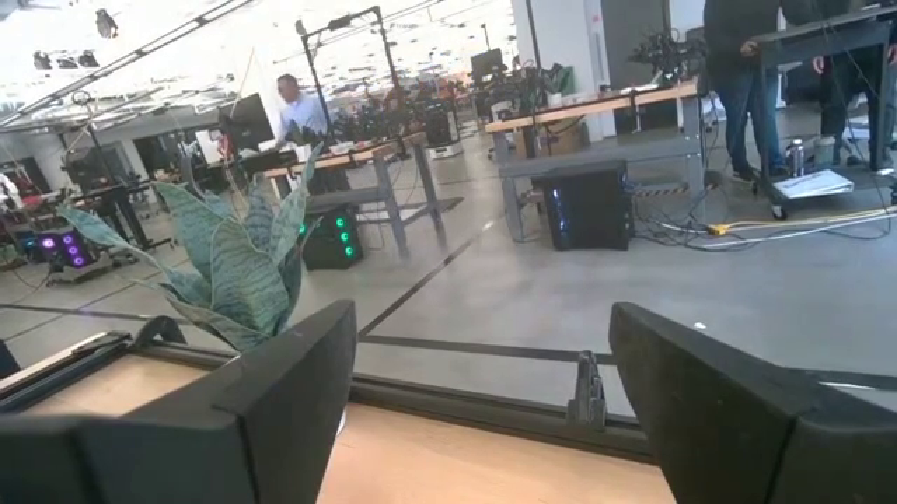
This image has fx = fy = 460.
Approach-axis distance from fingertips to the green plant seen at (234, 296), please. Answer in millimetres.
185 mm

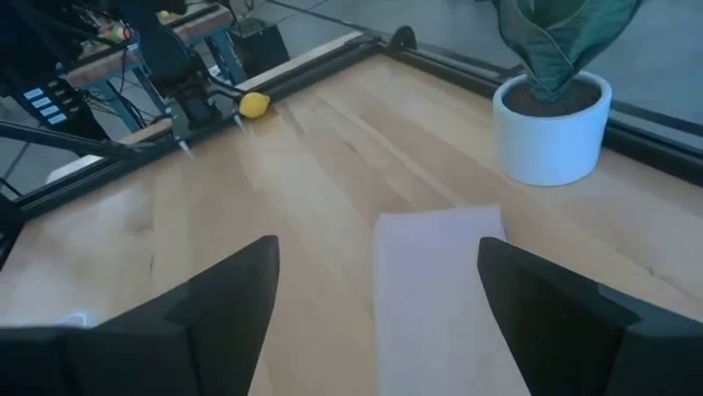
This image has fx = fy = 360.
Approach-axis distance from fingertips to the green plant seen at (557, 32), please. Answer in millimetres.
180 mm

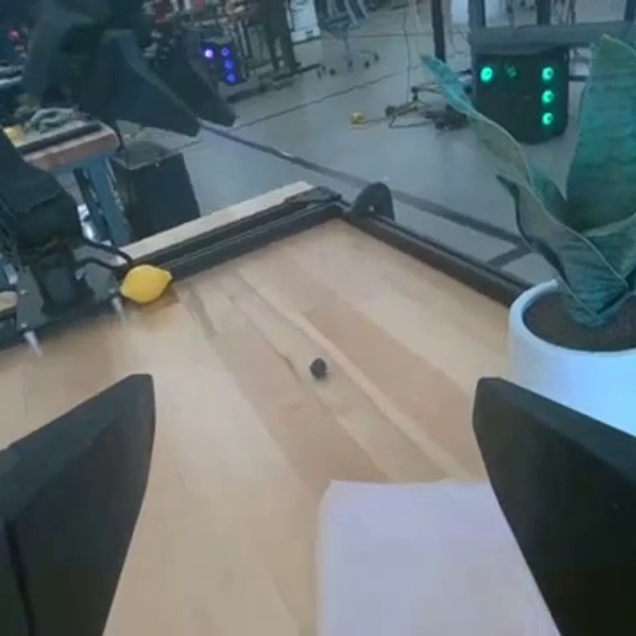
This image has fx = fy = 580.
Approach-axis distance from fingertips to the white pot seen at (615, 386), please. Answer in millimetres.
192 mm

